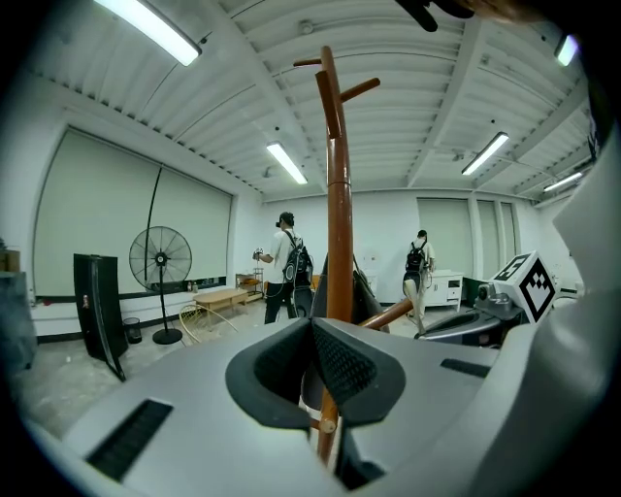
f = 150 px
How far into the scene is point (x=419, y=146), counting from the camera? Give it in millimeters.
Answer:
2062 mm
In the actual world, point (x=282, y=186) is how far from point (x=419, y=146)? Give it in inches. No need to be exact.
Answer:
142 in
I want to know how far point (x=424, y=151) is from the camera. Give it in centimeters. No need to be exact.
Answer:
202 cm
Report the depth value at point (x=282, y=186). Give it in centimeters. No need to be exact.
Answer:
421 cm
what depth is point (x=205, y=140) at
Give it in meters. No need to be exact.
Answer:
2.03 m
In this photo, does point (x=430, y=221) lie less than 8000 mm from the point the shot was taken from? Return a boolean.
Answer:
true
